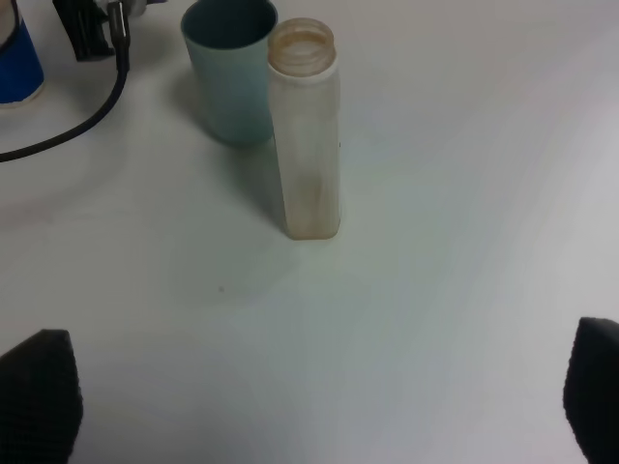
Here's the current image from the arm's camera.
**Question:** wrist view, how much up or down to line the jaws with the bottle near <304, 76>?
a: down by 0.030 m b: up by 0.030 m
**Answer:** b

**Question:** Horizontal alignment with the teal cup requires moving which way, left or right?
a: right b: left
**Answer:** b

**Question:** From this vantage point, how far off is the teal cup?
a: 0.943 m b: 0.453 m c: 0.654 m
**Answer:** b

